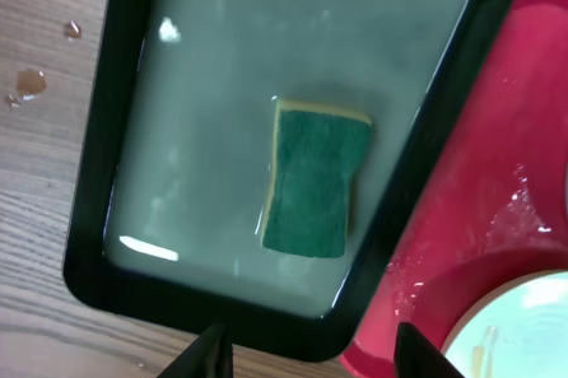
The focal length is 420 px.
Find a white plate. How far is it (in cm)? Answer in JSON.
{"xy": [560, 344], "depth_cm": 32.0}
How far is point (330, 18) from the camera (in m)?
0.239
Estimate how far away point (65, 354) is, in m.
0.317
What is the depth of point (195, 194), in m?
0.273
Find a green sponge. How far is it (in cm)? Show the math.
Position in the image: (320, 133)
Edge pixels: (273, 175), (350, 186)
Span in the image = √((350 - 273)² + (186 - 175)²) = 78 px
Real span ≈ 4.6 cm
Distance = focal length × real span / span in the image = 420 × 4.6 / 78 = 24.8 cm
